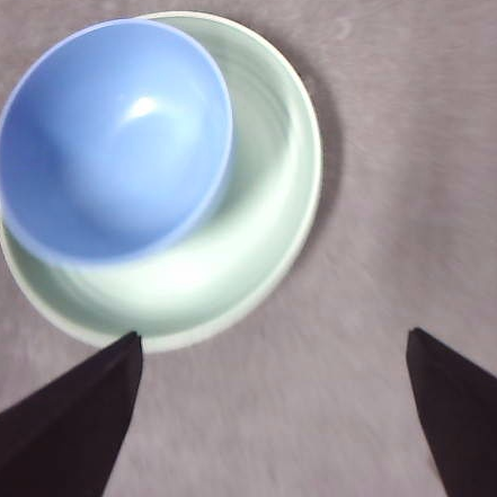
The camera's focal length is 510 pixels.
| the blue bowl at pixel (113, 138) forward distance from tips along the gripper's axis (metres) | 0.23 |
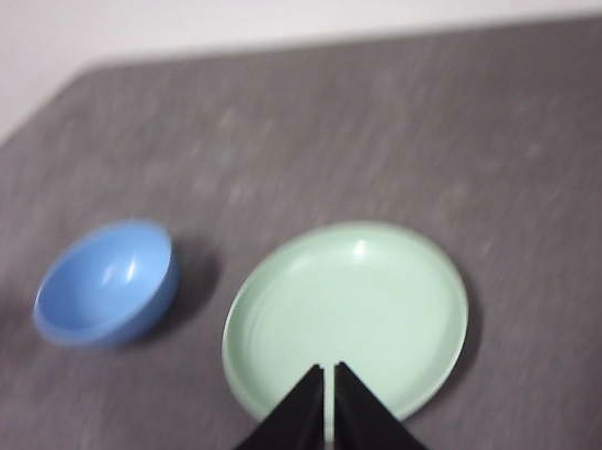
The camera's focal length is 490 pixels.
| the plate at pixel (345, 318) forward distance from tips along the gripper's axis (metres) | 0.27 |
